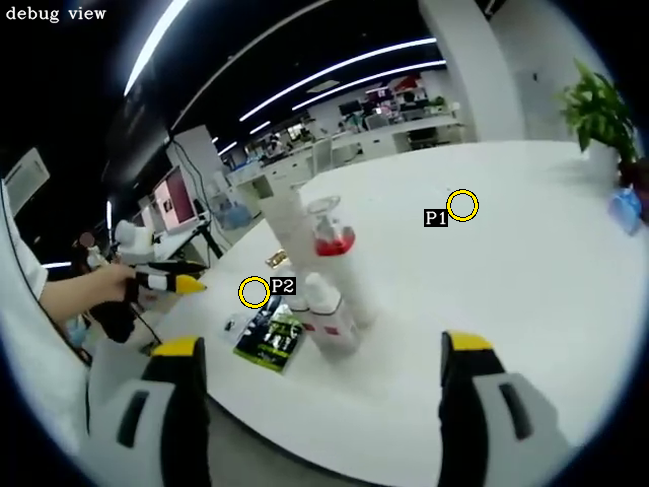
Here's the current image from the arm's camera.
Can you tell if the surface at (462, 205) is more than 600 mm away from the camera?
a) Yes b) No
b)
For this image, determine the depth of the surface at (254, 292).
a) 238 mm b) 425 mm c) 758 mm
b)
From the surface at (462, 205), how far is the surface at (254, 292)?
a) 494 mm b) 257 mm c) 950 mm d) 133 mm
a)
